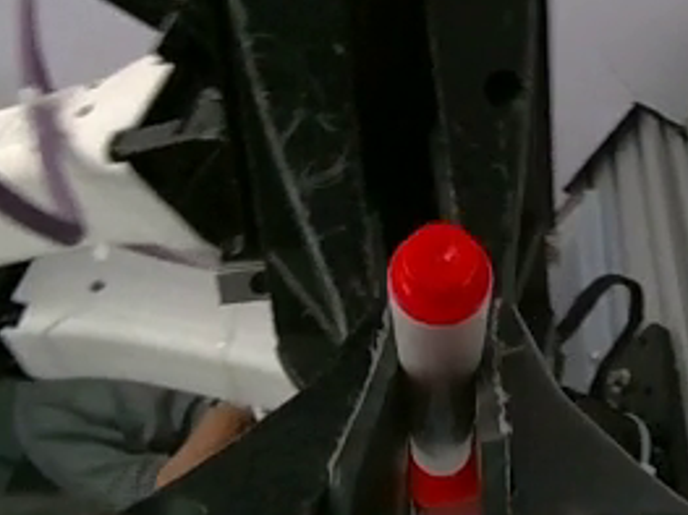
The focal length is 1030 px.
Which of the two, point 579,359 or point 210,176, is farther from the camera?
point 579,359

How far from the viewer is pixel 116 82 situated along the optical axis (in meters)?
0.394

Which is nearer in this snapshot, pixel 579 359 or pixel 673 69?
pixel 579 359

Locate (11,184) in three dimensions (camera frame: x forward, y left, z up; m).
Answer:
(0.403, 0.123, 0.028)

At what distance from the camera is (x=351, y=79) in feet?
0.629

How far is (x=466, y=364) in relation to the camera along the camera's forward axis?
0.116 m

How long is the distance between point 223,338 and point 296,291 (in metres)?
0.285

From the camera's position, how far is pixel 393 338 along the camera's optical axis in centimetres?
12.5

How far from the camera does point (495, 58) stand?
0.624 feet

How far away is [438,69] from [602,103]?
1.946 feet

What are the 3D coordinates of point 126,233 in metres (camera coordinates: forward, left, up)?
(0.400, 0.080, 0.009)

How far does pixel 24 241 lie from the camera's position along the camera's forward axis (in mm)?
457

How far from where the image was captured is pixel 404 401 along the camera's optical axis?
12.4 cm

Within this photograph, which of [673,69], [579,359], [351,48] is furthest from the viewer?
[673,69]

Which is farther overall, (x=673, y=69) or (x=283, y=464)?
(x=673, y=69)

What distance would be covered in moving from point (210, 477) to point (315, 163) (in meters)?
0.108

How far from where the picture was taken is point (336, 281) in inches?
7.22

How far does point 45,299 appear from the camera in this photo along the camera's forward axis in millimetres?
521

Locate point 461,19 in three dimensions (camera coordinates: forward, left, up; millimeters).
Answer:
(190, -22, 45)

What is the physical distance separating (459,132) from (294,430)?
0.103m

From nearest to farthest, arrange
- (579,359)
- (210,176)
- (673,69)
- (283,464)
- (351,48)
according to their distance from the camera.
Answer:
(283,464), (351,48), (210,176), (579,359), (673,69)

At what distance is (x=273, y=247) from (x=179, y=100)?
0.154m

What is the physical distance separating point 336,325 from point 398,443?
72 millimetres
